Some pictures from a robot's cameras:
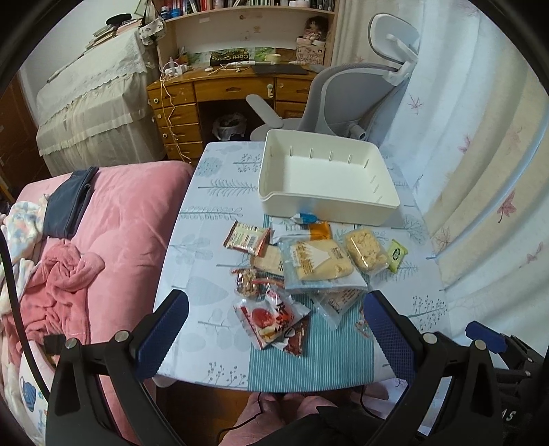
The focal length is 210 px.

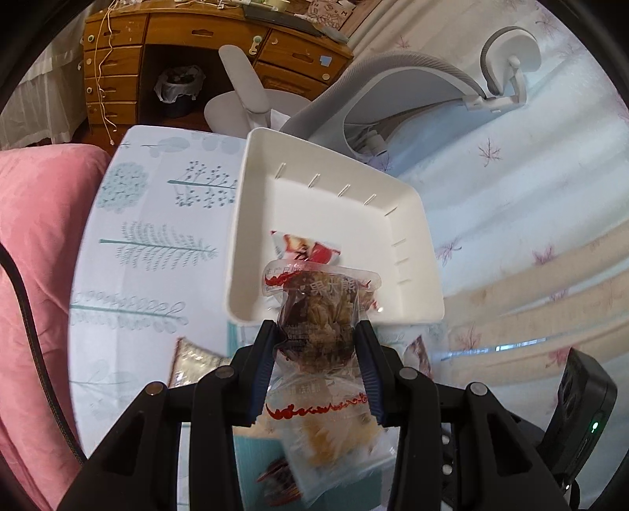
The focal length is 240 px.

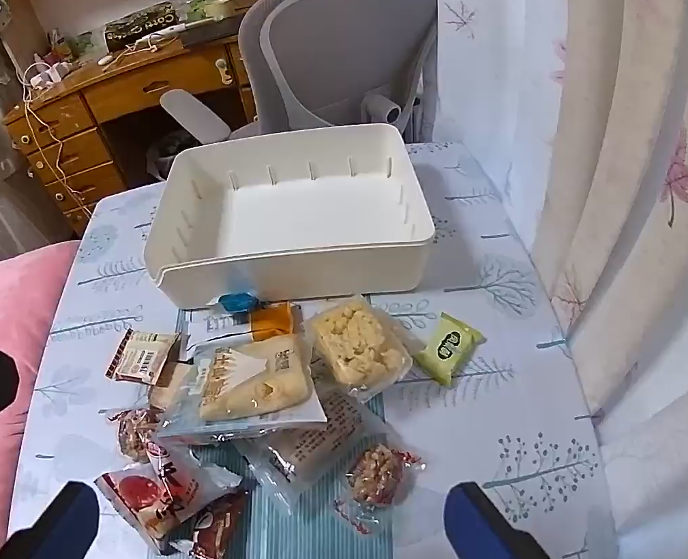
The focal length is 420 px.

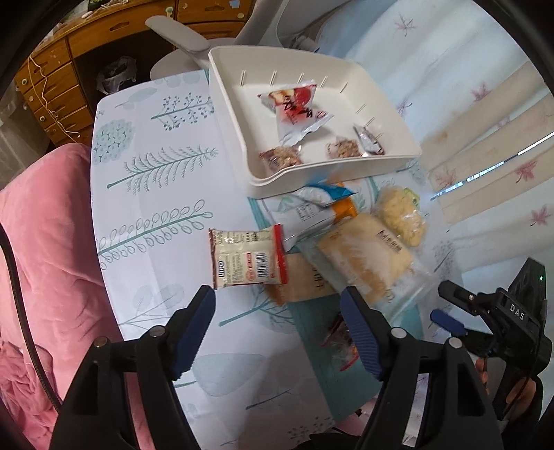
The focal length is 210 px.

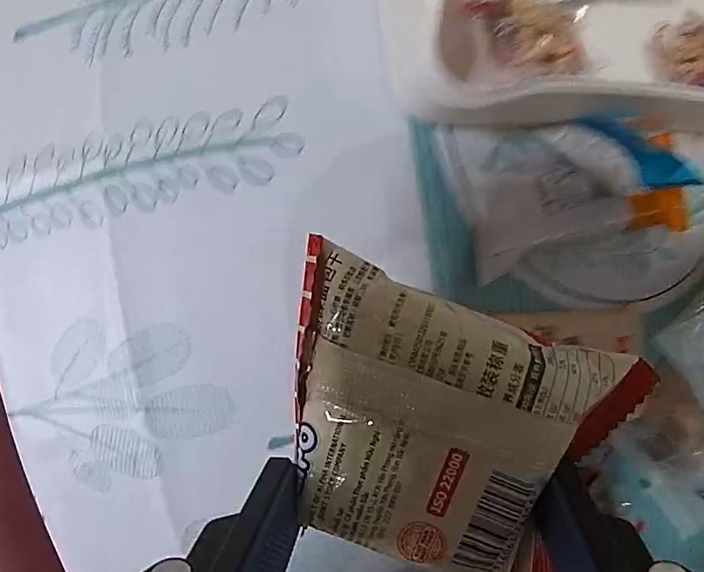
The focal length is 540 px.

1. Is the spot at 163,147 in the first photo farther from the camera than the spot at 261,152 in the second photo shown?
yes
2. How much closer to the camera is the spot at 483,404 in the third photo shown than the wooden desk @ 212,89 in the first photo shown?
637 mm
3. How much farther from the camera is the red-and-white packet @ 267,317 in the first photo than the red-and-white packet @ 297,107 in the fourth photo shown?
52 mm
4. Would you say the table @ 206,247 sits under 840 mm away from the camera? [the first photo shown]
yes
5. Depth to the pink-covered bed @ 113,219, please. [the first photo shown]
636 mm
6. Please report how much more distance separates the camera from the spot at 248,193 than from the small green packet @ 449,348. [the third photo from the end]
206 mm
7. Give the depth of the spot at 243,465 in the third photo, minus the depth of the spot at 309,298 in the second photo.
248 mm
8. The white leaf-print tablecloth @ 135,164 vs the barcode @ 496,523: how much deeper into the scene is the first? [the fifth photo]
114 mm
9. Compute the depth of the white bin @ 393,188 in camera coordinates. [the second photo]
409 mm
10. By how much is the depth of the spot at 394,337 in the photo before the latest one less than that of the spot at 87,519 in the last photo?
147 mm
